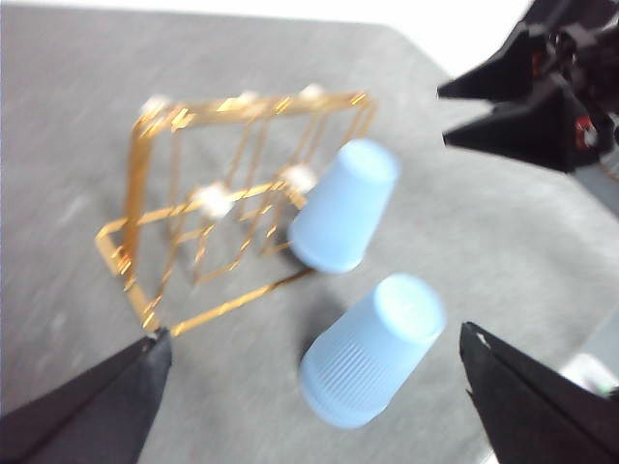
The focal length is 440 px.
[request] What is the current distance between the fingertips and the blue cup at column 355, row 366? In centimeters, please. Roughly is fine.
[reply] 21
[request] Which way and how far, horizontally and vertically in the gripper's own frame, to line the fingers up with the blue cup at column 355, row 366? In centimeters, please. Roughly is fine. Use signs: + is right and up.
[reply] 3, -13
